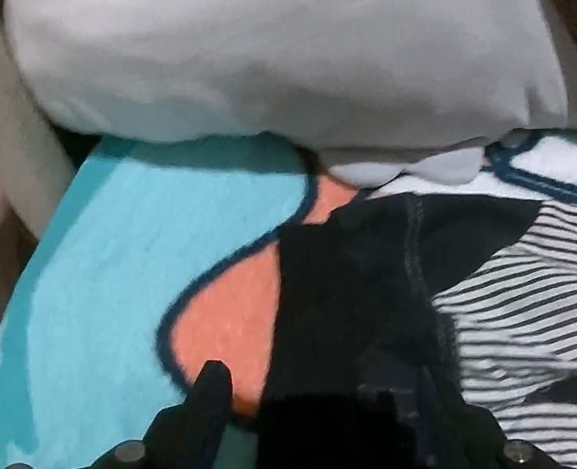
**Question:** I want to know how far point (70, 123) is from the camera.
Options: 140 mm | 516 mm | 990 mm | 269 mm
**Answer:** 269 mm

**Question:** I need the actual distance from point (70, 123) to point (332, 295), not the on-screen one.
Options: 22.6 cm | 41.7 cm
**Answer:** 22.6 cm

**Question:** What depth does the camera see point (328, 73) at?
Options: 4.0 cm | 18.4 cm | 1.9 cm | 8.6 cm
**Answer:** 18.4 cm

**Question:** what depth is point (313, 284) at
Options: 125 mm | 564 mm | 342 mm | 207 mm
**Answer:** 207 mm

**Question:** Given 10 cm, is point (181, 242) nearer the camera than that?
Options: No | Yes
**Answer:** No

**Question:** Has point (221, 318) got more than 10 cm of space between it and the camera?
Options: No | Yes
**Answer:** Yes

